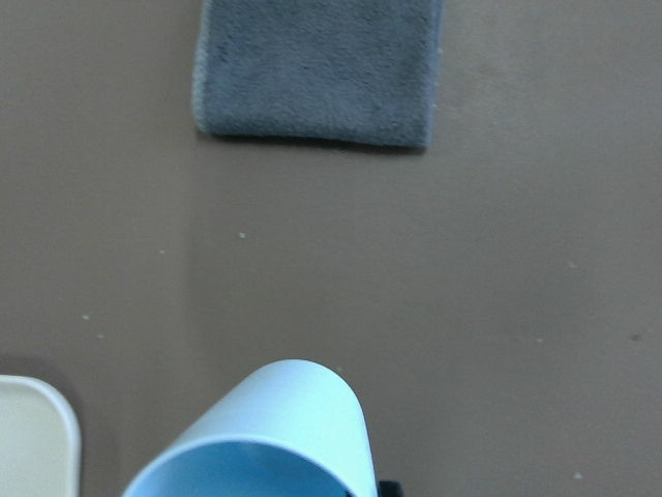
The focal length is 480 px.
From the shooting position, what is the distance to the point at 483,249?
23.9 cm

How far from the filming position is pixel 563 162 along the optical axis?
9.40 inches

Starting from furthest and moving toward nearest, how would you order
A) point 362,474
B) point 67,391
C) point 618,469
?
point 67,391
point 618,469
point 362,474

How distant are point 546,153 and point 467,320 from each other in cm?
9.3

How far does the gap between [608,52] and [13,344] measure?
34.9 centimetres

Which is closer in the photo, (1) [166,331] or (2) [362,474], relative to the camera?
(2) [362,474]

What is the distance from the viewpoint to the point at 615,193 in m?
0.235

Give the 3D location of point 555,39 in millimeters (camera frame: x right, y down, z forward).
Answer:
(115, -106, 245)

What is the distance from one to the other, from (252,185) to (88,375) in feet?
0.437

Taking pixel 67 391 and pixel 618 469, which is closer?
pixel 618 469

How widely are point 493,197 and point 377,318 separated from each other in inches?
3.33

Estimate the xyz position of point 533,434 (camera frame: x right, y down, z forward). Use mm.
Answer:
(96, 89, 227)

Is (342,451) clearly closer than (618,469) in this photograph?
Yes

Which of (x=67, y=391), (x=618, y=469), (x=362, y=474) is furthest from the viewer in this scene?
(x=67, y=391)

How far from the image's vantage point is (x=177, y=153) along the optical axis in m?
0.261

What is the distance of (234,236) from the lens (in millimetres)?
253

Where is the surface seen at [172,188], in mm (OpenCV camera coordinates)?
(-87, -31, 259)

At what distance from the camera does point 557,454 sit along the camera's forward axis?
0.740 ft

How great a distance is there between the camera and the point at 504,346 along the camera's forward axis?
233mm

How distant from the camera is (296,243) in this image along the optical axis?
0.817 ft

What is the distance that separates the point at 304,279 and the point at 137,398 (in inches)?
4.24

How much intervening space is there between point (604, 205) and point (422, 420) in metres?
0.138

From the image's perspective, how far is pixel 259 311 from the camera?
0.813 ft
